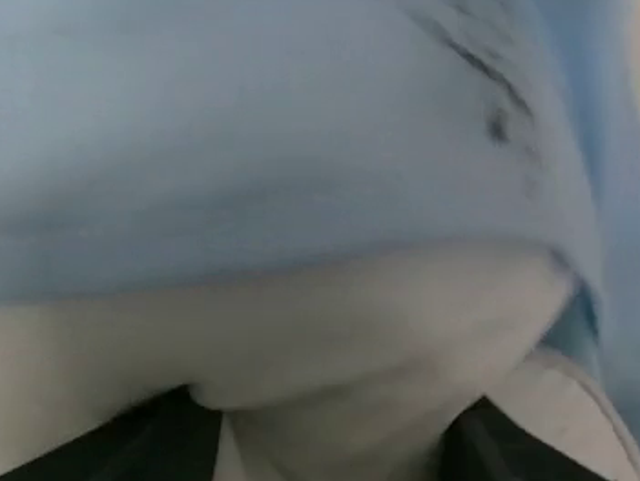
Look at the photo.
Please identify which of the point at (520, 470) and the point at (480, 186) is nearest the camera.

Of the point at (520, 470) and the point at (480, 186), the shallower in depth is the point at (520, 470).

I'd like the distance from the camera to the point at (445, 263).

Along the camera's viewing axis, the point at (445, 263) is 0.120 metres out.

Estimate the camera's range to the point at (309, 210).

The scene depth at the point at (309, 210) is 0.120 metres.

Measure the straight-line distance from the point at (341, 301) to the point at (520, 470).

The distance of the point at (341, 301) from the point at (520, 470) is about 0.042 metres.

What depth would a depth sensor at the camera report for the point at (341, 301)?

The distance from the camera to the point at (341, 301) is 0.118 metres.

